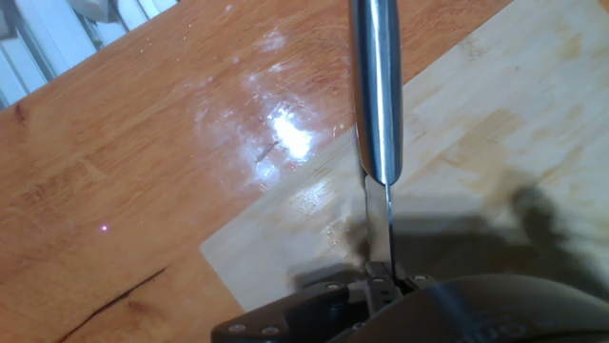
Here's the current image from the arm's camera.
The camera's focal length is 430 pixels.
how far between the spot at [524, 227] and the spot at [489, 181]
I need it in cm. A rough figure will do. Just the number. 4
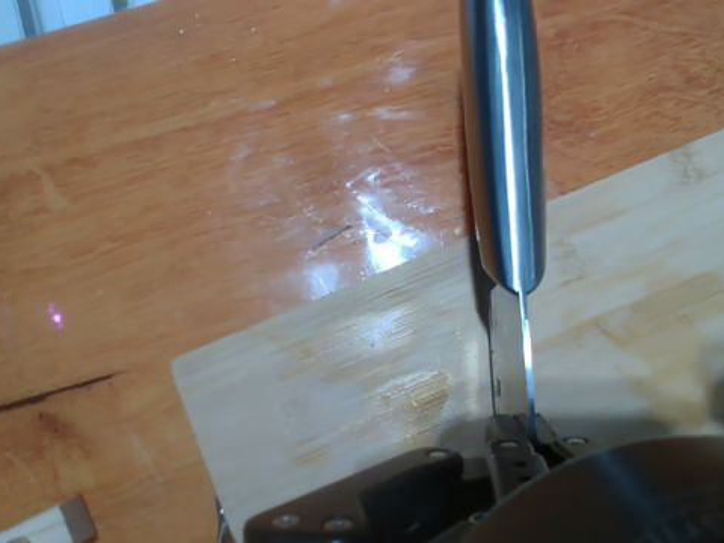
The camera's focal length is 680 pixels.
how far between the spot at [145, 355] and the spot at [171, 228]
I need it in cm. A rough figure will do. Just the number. 6
